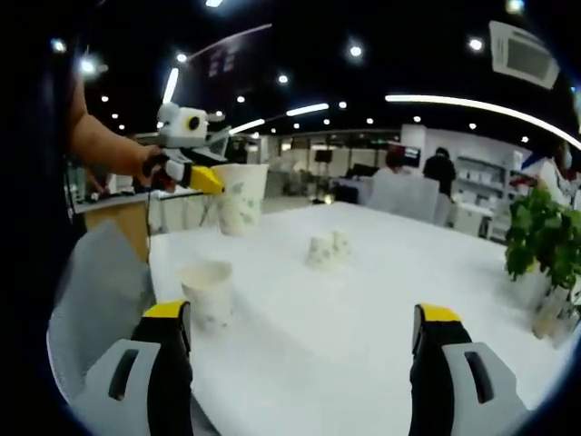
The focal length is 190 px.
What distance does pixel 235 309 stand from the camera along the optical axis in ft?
0.974

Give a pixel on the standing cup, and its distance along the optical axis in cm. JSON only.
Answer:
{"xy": [207, 292], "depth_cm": 20.7}

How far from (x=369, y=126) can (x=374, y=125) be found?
0.510 feet

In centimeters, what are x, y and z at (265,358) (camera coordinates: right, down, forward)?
(-4.5, 18.3, 20.6)

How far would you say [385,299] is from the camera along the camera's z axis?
1.111 ft

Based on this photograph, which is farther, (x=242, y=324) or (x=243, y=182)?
(x=242, y=324)

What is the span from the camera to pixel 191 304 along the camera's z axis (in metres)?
0.220

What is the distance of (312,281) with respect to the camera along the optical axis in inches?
15.85

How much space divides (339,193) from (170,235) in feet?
14.909

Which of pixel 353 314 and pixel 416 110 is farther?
pixel 416 110

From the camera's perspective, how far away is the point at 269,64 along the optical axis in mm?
2548

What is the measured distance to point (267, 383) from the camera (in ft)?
0.547

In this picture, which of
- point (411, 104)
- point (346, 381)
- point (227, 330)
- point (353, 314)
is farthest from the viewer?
point (411, 104)

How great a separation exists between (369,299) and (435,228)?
2.621 ft

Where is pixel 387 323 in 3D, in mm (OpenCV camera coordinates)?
(149, 176, 271)

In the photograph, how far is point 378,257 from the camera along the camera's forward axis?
52.3 cm

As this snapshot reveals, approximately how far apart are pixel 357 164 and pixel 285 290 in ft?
17.256

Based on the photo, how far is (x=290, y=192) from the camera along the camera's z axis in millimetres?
5890

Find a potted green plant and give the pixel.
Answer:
(544,237)
